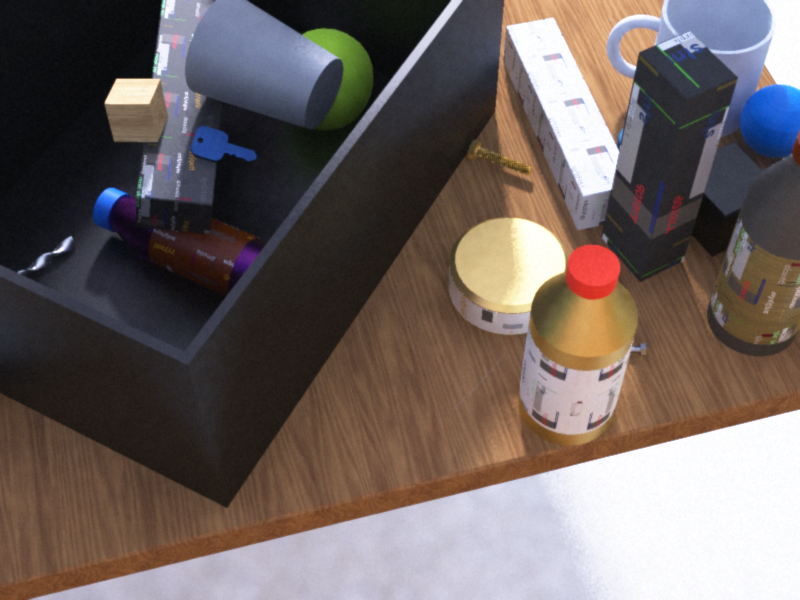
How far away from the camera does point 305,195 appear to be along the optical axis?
0.71 m

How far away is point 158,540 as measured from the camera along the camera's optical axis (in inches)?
30.24

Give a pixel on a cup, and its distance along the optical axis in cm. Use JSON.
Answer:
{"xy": [261, 65], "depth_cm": 80.3}

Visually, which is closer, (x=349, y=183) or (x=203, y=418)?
(x=203, y=418)

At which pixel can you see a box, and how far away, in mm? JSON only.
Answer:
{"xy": [666, 153], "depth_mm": 779}

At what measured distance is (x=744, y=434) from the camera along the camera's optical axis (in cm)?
178.0

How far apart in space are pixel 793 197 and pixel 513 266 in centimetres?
20.0

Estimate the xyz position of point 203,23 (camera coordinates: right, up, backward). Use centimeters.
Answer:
(-13.1, 18.4, -80.7)

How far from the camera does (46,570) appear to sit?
2.483 ft

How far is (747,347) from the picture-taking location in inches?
33.06

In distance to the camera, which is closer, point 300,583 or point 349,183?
point 349,183

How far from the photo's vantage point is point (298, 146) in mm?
961

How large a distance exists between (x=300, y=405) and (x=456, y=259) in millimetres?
149

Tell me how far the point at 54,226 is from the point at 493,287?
0.34 meters

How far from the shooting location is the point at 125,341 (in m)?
0.66

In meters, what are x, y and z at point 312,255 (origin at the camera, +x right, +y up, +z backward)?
(-0.054, 0.027, -0.744)

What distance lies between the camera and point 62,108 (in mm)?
957

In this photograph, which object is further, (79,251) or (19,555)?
(79,251)

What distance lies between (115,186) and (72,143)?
0.06 m
